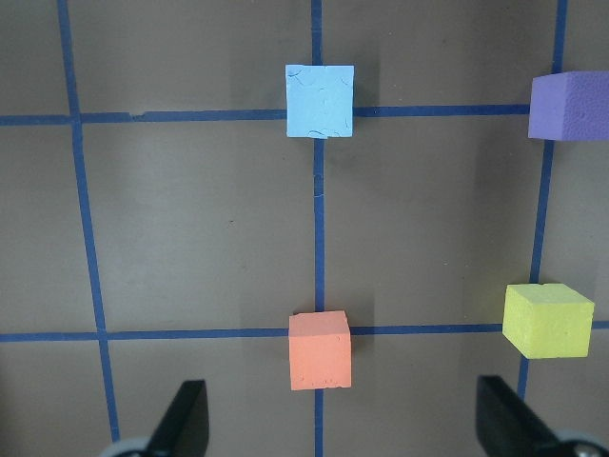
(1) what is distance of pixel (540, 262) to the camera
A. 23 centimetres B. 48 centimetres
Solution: B. 48 centimetres
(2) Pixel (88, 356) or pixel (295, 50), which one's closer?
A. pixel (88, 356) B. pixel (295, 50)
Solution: B. pixel (295, 50)
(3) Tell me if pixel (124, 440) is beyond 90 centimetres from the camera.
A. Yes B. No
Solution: B. No
